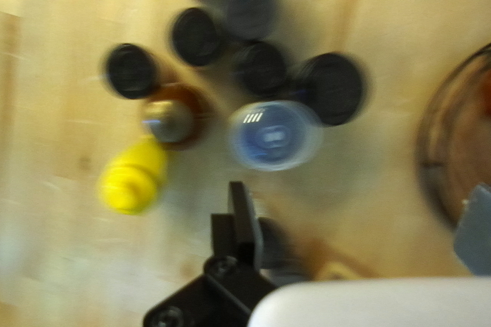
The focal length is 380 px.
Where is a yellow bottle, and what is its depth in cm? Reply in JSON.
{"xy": [134, 177], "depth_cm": 30.0}
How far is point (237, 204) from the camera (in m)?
0.147
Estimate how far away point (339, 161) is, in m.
0.426
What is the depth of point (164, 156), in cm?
34.1
